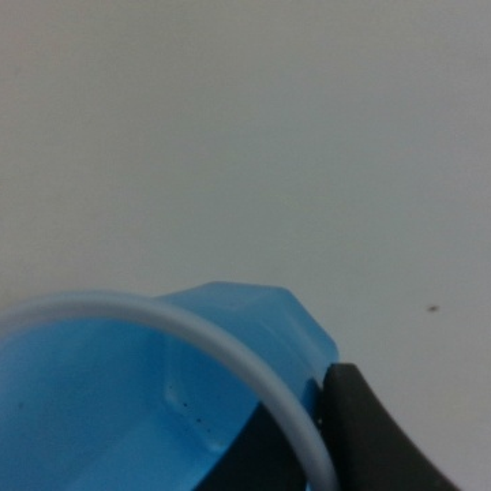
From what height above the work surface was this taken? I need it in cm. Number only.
27.6
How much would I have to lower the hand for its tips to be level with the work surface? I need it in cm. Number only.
15.7
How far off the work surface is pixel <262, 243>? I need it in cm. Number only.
0.0
